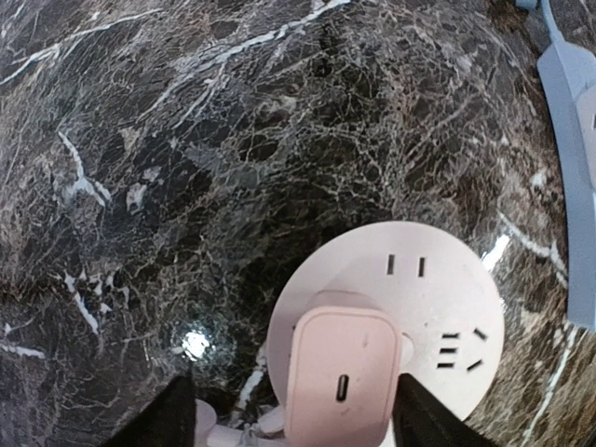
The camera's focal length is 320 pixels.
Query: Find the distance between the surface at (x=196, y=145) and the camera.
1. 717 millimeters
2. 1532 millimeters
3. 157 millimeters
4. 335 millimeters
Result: 3.
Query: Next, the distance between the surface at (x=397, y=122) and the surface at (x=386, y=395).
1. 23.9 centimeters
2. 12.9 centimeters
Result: 2.
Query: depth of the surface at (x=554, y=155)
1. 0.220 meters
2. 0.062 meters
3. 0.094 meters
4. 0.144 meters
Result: 4.
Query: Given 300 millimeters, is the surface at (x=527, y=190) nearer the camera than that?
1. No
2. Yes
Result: 2.
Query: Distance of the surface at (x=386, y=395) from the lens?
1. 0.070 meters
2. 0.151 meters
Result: 1.
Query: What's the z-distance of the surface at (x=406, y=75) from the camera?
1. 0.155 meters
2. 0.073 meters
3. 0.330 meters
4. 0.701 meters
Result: 1.
